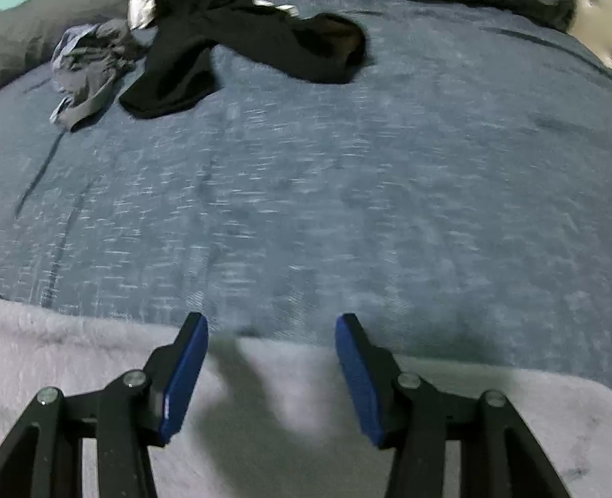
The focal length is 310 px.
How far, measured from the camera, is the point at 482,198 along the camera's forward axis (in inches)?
7.34

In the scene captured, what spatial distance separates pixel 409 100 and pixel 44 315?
33.2cm

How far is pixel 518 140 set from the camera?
21.6 cm

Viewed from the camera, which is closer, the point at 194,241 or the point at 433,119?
the point at 194,241

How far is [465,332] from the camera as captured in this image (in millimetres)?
143

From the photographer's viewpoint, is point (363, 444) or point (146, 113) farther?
point (146, 113)

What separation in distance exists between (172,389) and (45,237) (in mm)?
214

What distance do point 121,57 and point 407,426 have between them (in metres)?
0.490

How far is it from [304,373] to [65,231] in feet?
0.675

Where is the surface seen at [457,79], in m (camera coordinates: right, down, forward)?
(0.170, -0.179, 0.266)

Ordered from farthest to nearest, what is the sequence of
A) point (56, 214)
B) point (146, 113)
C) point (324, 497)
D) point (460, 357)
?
point (146, 113) → point (56, 214) → point (460, 357) → point (324, 497)

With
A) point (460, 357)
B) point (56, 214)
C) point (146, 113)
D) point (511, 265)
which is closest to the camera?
point (460, 357)

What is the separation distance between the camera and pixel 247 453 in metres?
0.116

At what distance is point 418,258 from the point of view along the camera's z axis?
16.7cm

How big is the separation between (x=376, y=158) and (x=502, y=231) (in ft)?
0.335

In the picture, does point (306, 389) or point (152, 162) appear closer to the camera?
point (306, 389)

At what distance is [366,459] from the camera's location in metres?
0.113

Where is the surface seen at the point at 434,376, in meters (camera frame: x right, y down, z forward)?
(0.064, 0.062, 0.131)

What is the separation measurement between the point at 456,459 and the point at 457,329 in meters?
0.068

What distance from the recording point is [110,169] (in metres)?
0.219

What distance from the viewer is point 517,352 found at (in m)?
0.134

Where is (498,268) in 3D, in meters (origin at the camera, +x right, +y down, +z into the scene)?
(0.118, 0.013, 0.159)

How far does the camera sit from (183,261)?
6.71 inches
